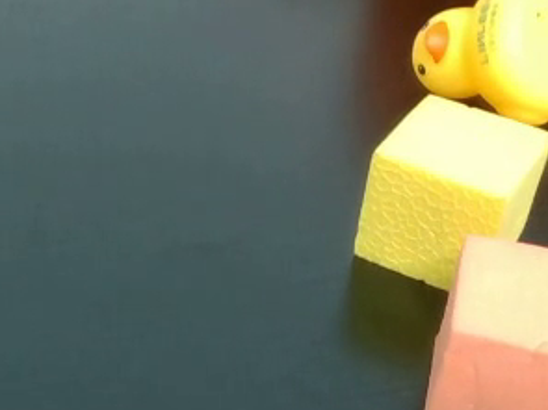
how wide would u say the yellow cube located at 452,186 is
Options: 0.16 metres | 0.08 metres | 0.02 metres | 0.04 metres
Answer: 0.04 metres
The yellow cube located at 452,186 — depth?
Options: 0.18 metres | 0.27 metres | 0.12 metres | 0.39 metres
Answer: 0.27 metres
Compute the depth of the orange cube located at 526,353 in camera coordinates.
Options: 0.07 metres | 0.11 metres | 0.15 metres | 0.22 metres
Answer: 0.22 metres
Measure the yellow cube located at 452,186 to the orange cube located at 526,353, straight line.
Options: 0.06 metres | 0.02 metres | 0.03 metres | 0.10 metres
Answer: 0.06 metres
